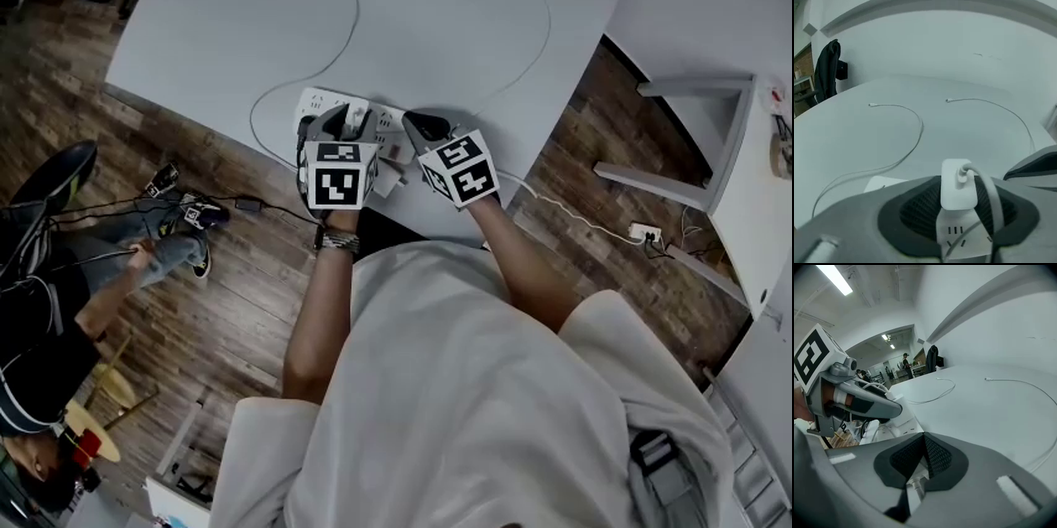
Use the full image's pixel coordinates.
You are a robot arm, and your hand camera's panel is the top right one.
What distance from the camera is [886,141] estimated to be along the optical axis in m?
0.258

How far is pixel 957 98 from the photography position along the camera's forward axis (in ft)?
1.545

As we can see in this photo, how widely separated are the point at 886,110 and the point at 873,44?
124.5cm

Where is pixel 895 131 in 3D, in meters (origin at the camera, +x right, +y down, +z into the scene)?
(-0.078, -0.001, 0.289)

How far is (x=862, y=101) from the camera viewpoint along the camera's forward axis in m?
0.458

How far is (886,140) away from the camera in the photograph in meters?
0.264

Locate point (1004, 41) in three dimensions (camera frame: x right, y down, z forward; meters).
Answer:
(0.567, -0.715, 0.534)

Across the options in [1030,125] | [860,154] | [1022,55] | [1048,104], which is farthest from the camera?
[1048,104]

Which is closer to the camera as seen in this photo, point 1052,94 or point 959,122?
point 959,122

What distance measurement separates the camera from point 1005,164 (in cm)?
18.1

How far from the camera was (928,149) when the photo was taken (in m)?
0.236

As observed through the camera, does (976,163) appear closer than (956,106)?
Yes

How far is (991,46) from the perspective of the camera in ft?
1.995

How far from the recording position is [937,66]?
2.971 feet

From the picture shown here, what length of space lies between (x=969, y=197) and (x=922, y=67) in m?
1.119

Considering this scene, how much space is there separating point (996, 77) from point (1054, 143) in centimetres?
75.8

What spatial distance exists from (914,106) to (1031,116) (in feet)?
1.696
